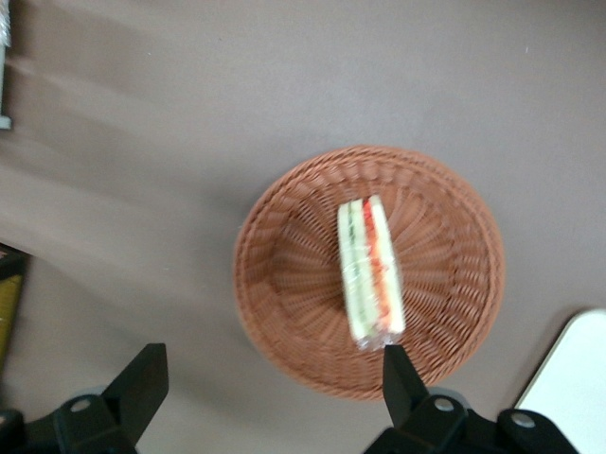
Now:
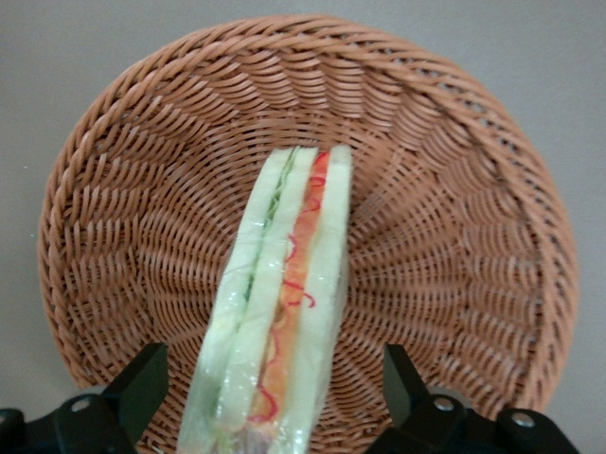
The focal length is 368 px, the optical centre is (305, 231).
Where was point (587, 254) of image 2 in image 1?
[506, 214]
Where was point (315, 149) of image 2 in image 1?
[360, 200]
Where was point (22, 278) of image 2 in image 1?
[202, 312]
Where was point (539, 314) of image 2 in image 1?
[485, 249]
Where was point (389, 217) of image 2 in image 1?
[403, 222]
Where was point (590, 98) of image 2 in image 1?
[482, 140]
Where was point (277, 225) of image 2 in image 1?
[358, 241]
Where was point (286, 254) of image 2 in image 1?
[367, 252]
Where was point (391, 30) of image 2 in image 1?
[378, 132]
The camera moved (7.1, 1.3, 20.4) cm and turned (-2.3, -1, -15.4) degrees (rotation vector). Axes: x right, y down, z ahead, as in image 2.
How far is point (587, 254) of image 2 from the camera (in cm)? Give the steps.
Match in image 1: (506, 214)
Lens distortion: small
Without the rotation = (506, 214) rotated by (2.3, 1, 15.4) degrees = (514, 255)
Parallax in x = 514 - 587 = -73 px
Pixels from centre = 514 - 305 = 209 px
Depth = (focal length × move right - pixels from centre × move ahead) / parallax = (368 × 7.1 - 209 × 20.4) / (-73) = (2612.8 - 4263.6) / (-73) = -1650.8 / (-73) = 22.6 cm
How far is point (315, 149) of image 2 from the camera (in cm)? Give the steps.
Match in image 1: (360, 200)
Lens distortion: small
Without the rotation = (360, 200) rotated by (2.3, 1, 15.4) degrees = (375, 202)
Parallax in x = 375 - 315 = 60 px
Pixels from centre = 375 - 305 = 70 px
Depth = (focal length × move right - pixels from centre × move ahead) / parallax = (368 × 7.1 - 70 × 20.4) / 60 = (2612.8 - 1428) / 60 = 1184.8 / 60 = 19.7 cm
